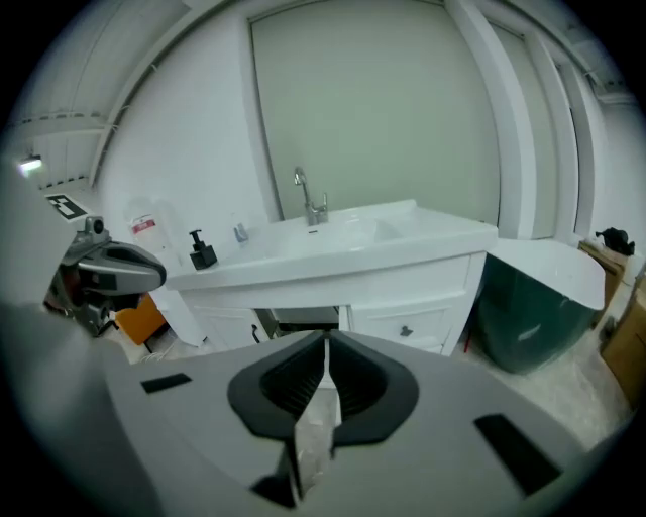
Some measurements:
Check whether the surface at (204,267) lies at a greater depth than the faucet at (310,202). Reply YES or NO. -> NO
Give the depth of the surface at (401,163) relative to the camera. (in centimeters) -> 73.3 centimeters
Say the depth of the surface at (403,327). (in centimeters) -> 34.3 centimeters
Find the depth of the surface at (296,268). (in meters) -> 0.300 meters
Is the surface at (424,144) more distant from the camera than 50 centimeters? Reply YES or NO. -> YES
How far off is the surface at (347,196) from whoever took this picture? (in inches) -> 33.7 inches
